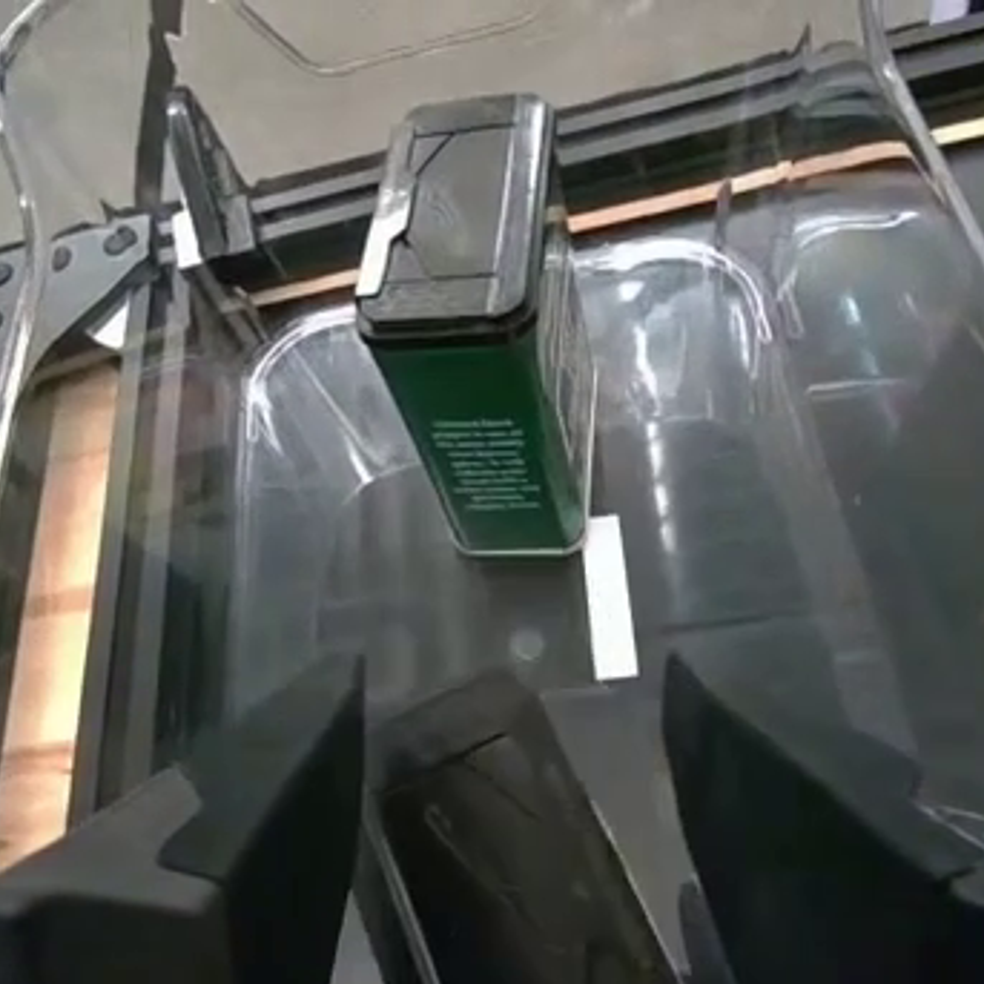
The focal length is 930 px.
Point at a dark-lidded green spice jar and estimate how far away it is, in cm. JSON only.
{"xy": [483, 345], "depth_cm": 15.9}
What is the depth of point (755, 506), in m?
0.22
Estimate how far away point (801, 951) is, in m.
0.07
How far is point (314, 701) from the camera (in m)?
0.09
